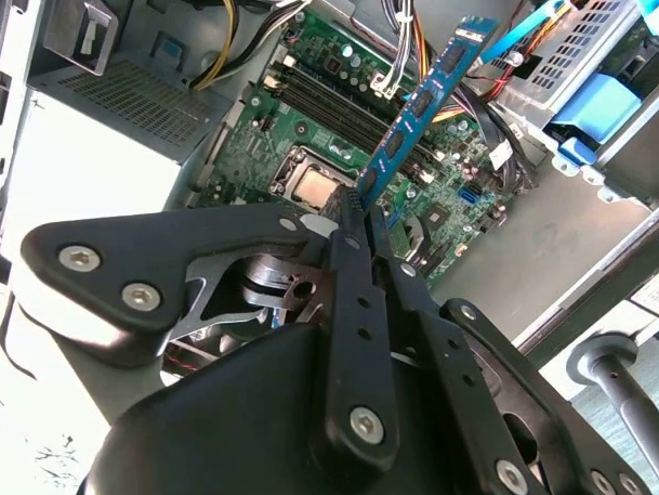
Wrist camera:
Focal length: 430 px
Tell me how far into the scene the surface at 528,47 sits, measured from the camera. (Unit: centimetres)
approx. 27.3 cm
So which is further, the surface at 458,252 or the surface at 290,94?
the surface at 458,252
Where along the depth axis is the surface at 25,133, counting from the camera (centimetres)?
approx. 21.8 cm
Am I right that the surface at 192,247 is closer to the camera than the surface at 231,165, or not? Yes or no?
yes
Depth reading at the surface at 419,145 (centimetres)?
approx. 34.8 cm
